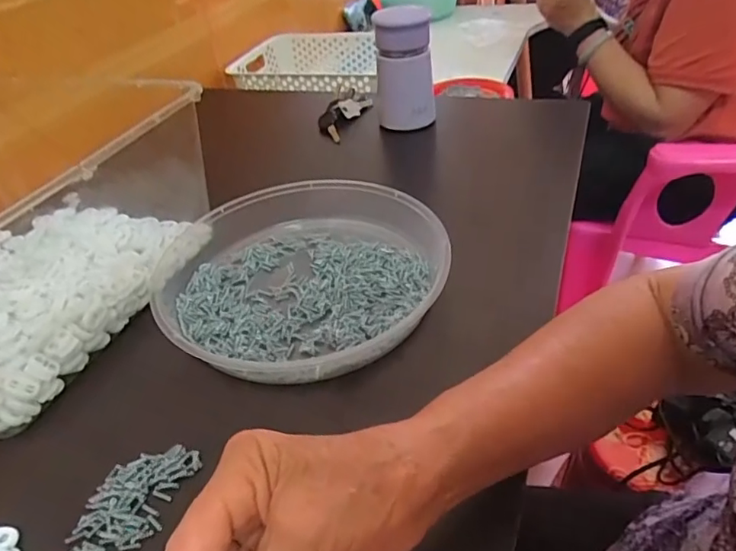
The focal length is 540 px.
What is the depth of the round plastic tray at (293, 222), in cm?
45.2
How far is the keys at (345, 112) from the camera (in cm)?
72.2
